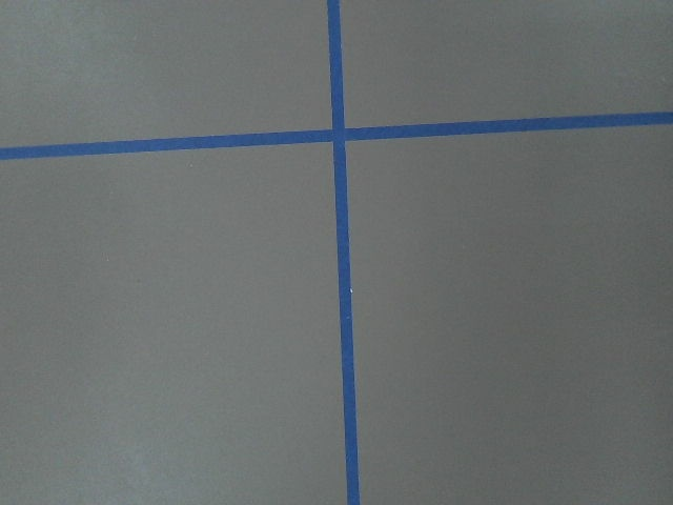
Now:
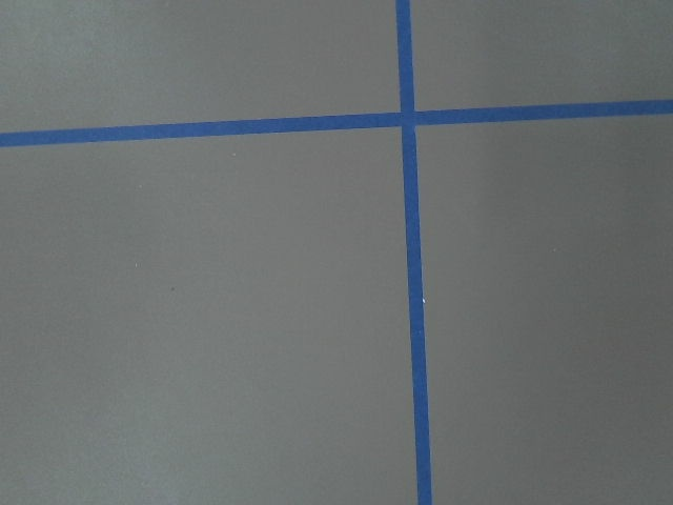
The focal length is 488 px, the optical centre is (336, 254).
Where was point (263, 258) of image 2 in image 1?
[215, 254]
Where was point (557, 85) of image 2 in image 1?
[467, 106]
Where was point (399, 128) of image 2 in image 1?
[330, 143]
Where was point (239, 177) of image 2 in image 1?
[195, 185]
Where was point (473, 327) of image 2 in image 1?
[395, 315]
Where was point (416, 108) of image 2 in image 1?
[346, 126]
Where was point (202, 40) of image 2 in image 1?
[164, 69]
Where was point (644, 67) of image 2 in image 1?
[543, 89]
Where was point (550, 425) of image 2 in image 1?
[462, 400]
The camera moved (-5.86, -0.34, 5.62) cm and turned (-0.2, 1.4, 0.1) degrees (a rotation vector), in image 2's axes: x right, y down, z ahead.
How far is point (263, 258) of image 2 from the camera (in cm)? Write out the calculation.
In image 1: (215, 254)
Lens distortion: small
Without the rotation = (215, 254) rotated by (0.2, -1.4, -0.1) degrees = (202, 253)
Disparity in x = 202 − 263 = -61 px
Pixels from centre = 202 − 336 = -134 px
Depth = (focal length × move right − pixels from centre × move ahead) ÷ disparity = (488 × (-5.86) − (-134) × 5.62) ÷ (-61) = (-2859.68 − (-753.08)) ÷ (-61) = -2106.6 ÷ (-61) = 34.5 cm
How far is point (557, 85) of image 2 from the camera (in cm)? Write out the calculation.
In image 1: (467, 106)
Lens distortion: small
Without the rotation = (467, 106) rotated by (0.2, -1.4, -0.1) degrees = (454, 105)
Disparity in x = 454 − 557 = -103 px
Pixels from centre = 454 − 336 = 118 px
Depth = (focal length × move right − pixels from centre × move ahead) ÷ disparity = (488 × (-5.86) − 118 × 5.62) ÷ (-103) = (-2859.68 − 663.16) ÷ (-103) = -3522.84 ÷ (-103) = 34.2 cm
